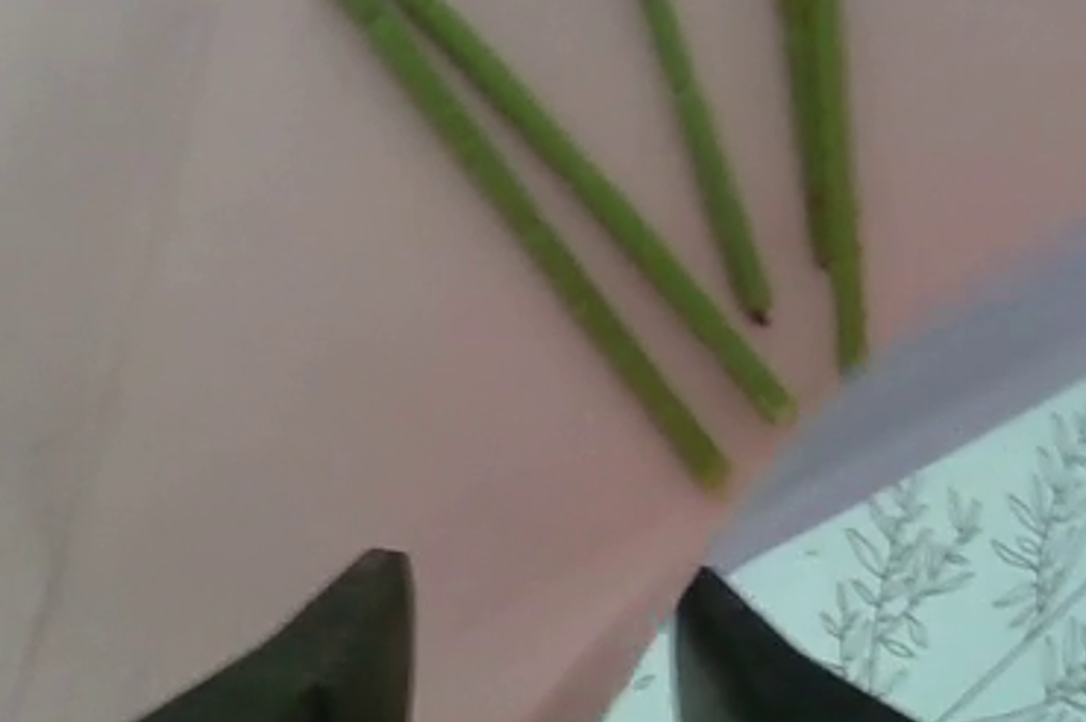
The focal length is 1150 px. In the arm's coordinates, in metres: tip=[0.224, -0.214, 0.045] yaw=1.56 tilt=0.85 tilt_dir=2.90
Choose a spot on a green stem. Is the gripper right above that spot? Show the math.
Green stem: pixel (641, 362)
Spot straight below the gripper: (484, 544)
Offset right in the image ≈ 0.026 m
Offset up in the image ≈ 0.029 m
Image right, in the arm's axes = (cos(yaw), sin(yaw)) = (cos(1.56), sin(1.56)) = (0.011, 1.000)
Image up, in the arm's axes = (-sin(yaw), cos(yaw)) = (-1.000, 0.011)
Move = offset right * image right + offset up * image up = 0.026 * (0.011, 1.000) + 0.029 * (-1.000, 0.011) = (-0.029, 0.026) m
New position = tip + move = (0.224, -0.214) + (-0.029, 0.026) = (0.195, -0.188) m
Distance to move = sqrt((-0.029)^2 + 0.026^2) = 0.039 m
Lined up (within 0.02 m)? 0.039 >= 0.02, so no
